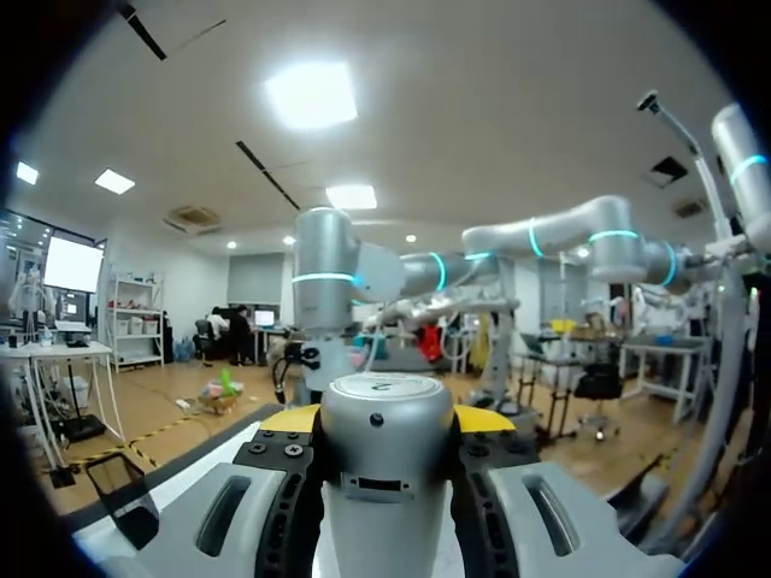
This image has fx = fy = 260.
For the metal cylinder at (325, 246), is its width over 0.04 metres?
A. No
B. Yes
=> B.
